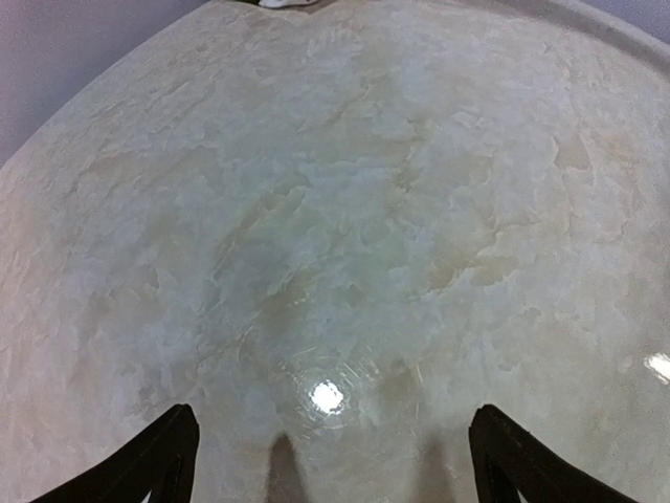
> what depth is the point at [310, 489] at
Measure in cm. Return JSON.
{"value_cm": 13.1}
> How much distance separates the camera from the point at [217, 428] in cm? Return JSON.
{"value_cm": 15.0}
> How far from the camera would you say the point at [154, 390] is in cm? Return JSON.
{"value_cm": 16.2}
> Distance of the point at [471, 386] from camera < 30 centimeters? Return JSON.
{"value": true}
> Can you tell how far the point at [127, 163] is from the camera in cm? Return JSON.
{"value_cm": 25.6}
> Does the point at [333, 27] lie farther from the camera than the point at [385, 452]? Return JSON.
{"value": true}
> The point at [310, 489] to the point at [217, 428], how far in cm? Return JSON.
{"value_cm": 5.3}
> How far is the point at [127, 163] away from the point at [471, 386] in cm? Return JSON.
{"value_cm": 28.8}
